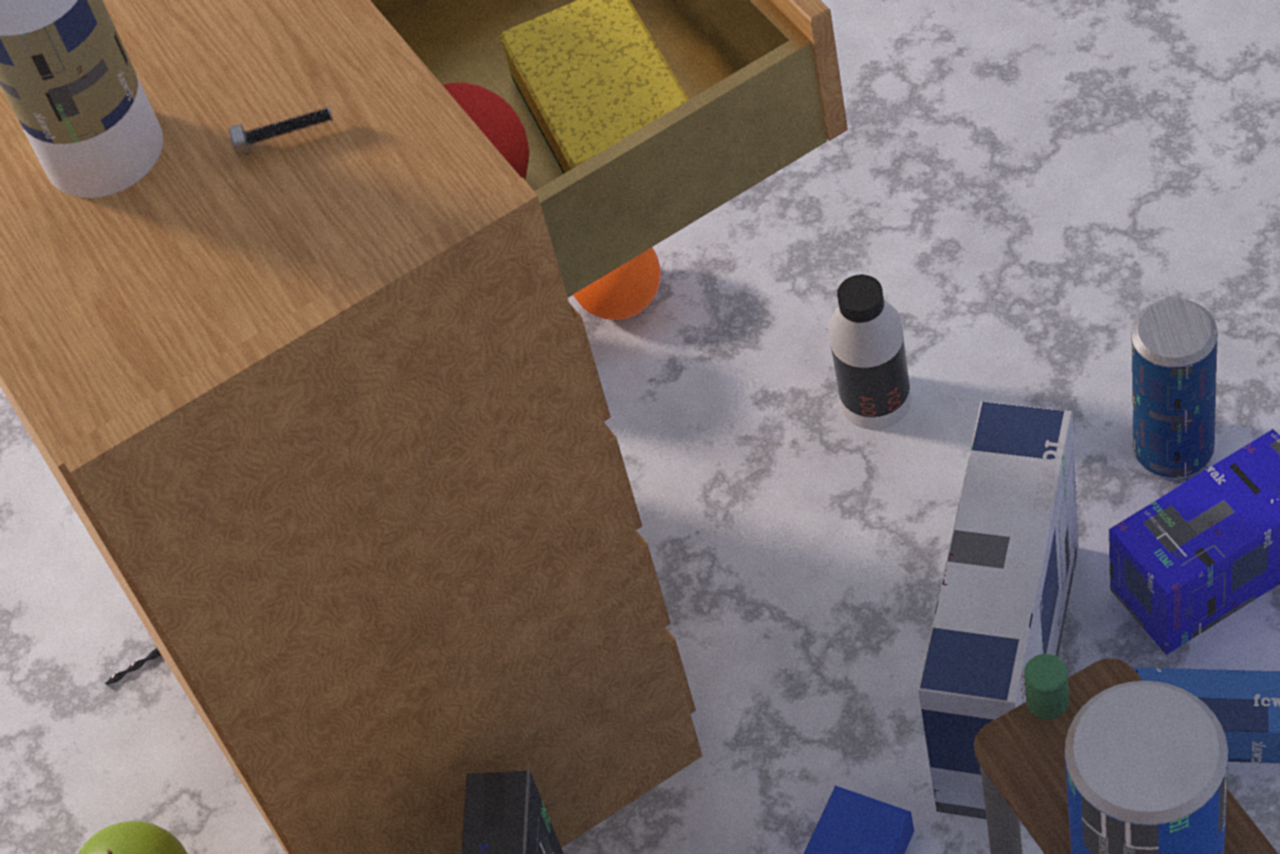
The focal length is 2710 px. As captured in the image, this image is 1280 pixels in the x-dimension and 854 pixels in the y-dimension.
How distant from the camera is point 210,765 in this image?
5.816ft

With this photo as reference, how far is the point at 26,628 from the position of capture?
1858mm

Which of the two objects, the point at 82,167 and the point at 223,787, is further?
the point at 223,787

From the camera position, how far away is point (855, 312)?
1.75m

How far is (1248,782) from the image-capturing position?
5.415 ft

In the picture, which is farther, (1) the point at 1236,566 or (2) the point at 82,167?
(1) the point at 1236,566

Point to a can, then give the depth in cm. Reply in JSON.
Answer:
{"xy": [1174, 387], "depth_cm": 169.3}

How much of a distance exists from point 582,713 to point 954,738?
0.22 metres

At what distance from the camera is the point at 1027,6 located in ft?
6.68

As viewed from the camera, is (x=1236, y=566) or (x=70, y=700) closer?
(x=1236, y=566)

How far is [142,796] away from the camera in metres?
1.77

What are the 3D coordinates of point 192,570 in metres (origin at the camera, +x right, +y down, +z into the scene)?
(-0.217, 0.069, 1.310)

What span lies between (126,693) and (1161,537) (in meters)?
0.69

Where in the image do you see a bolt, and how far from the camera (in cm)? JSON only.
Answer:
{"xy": [275, 129], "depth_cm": 130.3}

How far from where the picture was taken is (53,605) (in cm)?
186.5

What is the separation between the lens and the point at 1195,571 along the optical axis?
1.65 m

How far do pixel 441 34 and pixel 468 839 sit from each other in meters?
0.45

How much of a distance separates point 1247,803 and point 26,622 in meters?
0.82

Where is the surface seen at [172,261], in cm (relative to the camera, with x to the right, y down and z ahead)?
(-22.1, -7.8, 127.8)
